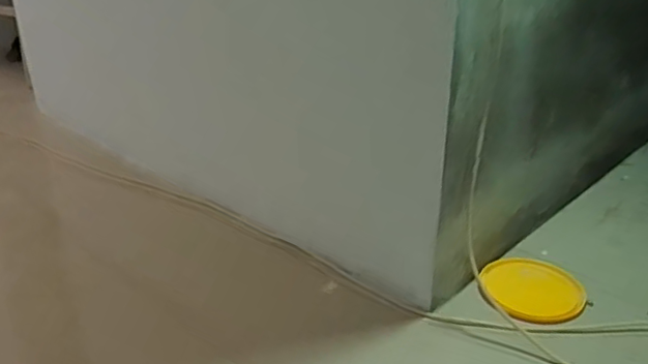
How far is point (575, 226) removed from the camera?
1.458 meters

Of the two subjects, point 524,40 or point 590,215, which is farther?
point 590,215

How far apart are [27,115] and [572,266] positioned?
200.8cm

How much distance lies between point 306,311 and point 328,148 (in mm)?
421

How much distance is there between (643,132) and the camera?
77.28 inches

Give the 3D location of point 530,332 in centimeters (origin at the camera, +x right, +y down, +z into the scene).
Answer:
(35.3, 25.8, 105.0)

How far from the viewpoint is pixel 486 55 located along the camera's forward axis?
98.9 cm

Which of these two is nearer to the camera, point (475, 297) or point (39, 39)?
point (475, 297)

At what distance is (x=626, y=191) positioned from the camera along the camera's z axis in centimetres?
164.4

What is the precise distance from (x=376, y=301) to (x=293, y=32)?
3.975 feet

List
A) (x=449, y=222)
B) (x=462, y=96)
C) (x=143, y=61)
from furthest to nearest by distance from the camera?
(x=143, y=61)
(x=449, y=222)
(x=462, y=96)

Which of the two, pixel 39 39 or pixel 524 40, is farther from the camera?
pixel 39 39

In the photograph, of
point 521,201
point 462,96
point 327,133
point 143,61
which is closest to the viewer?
point 462,96

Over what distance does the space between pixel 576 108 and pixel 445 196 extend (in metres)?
0.532

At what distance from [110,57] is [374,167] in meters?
1.354

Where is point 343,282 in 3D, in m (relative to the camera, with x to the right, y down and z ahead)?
(0.039, 0.204, 1.243)

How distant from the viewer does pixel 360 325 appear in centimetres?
116.1

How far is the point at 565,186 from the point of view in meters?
1.501

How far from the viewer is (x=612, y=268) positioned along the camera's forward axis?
131.0cm

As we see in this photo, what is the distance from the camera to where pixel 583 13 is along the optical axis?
4.198ft

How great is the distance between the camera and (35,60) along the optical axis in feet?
7.595

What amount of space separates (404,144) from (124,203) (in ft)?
4.814

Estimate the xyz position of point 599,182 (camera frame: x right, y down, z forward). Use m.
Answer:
(0.754, 0.001, 1.678)
